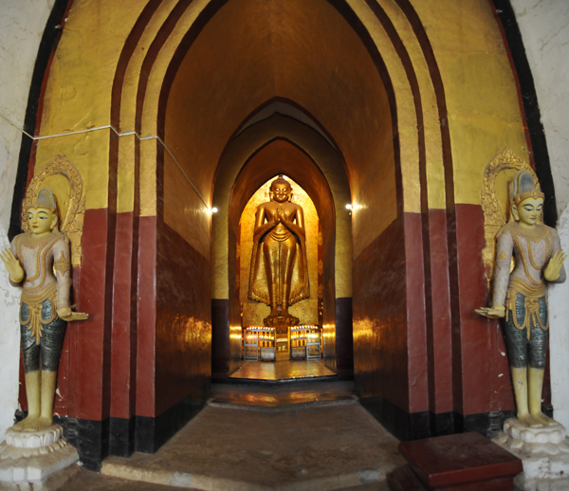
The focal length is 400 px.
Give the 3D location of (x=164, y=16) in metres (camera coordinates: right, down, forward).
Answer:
(-1.17, -2.23, 3.87)

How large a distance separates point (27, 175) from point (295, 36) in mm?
3477

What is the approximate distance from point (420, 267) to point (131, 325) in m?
2.61

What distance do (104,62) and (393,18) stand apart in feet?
9.07

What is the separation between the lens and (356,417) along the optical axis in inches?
175

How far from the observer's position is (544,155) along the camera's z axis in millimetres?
3584

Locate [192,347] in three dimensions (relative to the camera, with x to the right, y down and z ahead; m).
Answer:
(-1.06, 1.18, 4.59)

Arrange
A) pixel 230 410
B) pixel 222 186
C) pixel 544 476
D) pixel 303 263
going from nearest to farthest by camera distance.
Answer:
pixel 544 476
pixel 230 410
pixel 222 186
pixel 303 263

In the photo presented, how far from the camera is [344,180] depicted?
758cm

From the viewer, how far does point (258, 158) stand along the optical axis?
816 centimetres

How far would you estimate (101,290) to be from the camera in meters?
3.32

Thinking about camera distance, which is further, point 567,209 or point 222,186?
point 222,186

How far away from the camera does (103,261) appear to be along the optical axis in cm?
335

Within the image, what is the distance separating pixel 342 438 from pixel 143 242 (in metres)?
2.64

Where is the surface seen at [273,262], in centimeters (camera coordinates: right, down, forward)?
(-25, 39, 929)

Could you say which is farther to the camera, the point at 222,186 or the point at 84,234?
the point at 222,186

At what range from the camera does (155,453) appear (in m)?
3.40

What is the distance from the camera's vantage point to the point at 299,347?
8.47 meters

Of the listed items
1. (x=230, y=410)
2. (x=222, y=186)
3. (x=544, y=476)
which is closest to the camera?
(x=544, y=476)

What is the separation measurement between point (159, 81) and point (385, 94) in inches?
88.6

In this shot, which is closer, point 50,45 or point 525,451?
point 525,451

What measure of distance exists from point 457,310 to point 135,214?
2.93m

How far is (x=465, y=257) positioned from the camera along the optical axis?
3.31 m
